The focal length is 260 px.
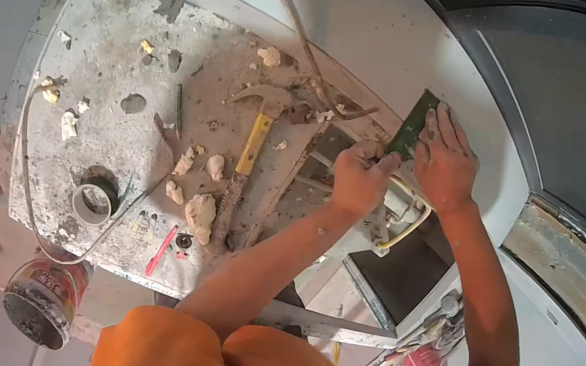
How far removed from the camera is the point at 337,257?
4.753 ft

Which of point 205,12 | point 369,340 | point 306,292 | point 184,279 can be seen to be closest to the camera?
point 205,12

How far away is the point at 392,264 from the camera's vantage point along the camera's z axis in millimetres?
1680

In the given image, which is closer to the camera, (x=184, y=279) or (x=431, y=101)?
(x=431, y=101)

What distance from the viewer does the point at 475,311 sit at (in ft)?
0.880

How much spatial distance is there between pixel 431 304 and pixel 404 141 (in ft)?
2.412

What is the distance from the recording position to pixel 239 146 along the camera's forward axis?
0.442 metres

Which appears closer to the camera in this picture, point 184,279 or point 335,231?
point 335,231

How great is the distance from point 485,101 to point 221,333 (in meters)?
0.603

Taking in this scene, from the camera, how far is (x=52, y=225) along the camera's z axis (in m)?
0.372

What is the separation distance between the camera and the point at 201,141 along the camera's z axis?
0.419m

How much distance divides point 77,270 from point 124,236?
21.15 inches

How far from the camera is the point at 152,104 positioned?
1.232 feet

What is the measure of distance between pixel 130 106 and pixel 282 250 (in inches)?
13.06

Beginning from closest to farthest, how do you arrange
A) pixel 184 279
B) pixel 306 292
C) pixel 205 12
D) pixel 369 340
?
pixel 205 12 < pixel 184 279 < pixel 369 340 < pixel 306 292

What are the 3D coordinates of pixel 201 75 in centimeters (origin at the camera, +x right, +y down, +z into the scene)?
(-14.2, -17.9, 38.0)

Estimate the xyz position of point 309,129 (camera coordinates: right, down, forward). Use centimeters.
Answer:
(3.0, -9.4, 45.7)

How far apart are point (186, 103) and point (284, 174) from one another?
0.705ft

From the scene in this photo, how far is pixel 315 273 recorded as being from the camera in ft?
4.829

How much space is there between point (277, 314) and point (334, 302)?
39.29 inches

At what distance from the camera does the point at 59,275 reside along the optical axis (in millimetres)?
576

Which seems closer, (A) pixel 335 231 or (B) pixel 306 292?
(A) pixel 335 231

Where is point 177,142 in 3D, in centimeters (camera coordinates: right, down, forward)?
(-19.0, -7.3, 40.5)
